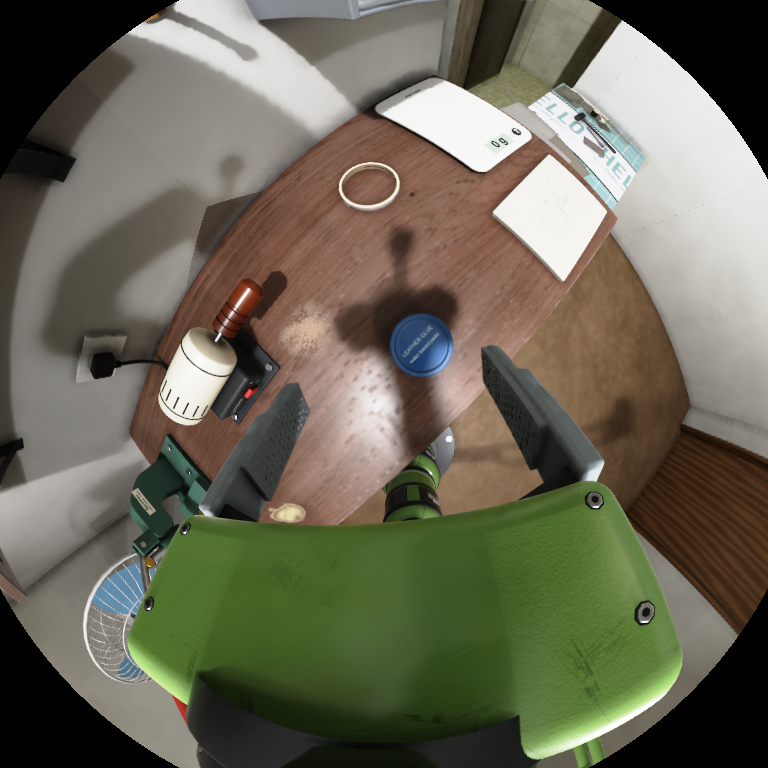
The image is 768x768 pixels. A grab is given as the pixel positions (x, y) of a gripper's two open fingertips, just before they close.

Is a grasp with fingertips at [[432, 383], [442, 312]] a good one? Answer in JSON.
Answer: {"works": true}

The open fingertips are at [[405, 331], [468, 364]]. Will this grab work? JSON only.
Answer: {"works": false, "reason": "finger_hits_object"}

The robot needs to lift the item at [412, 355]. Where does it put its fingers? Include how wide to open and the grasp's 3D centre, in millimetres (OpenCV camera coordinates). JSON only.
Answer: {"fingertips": [[419, 380], [420, 308]], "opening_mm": 90, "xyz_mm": [45, -48, 318]}

